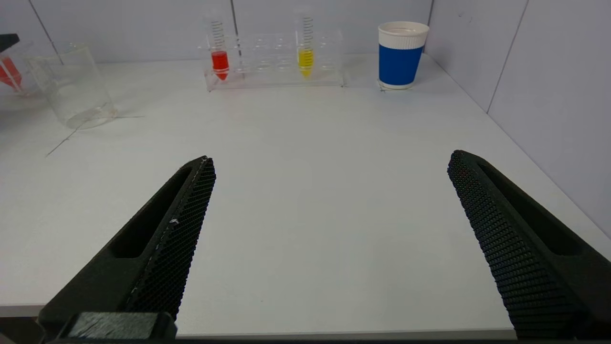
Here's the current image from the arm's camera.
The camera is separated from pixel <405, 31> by 50.9 centimeters.
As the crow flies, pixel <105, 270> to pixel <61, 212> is 31.0 centimeters.
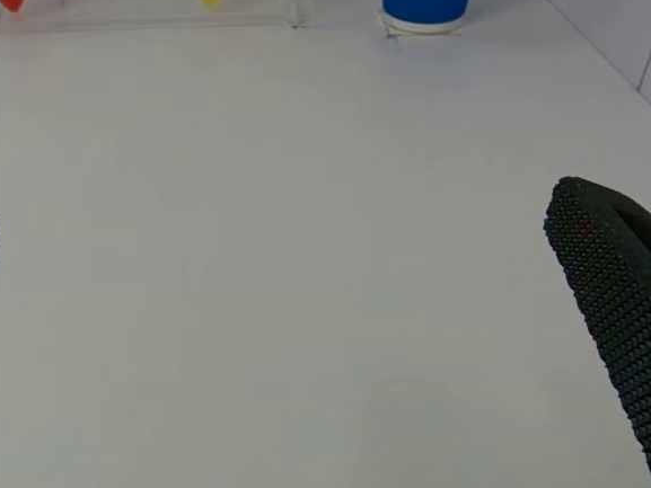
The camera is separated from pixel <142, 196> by 36.3 centimeters.
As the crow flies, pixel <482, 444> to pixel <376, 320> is 6.7 centimeters.
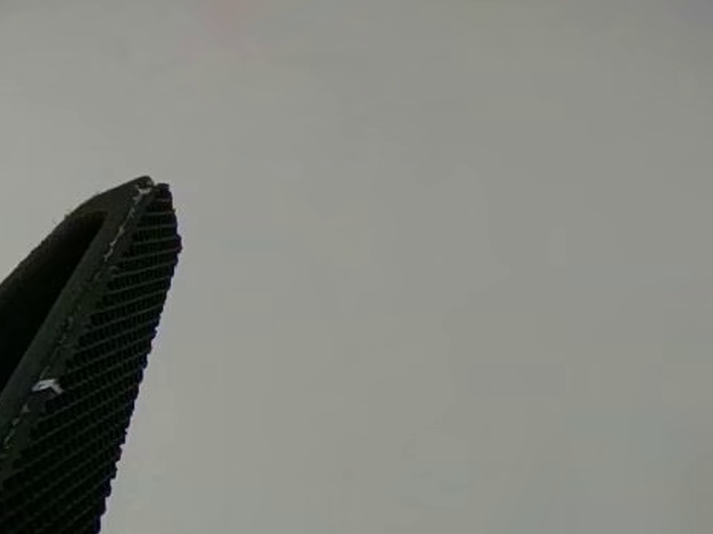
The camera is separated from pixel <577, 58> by 43.5 centimeters.
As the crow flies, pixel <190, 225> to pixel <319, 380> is 9.5 centimeters.
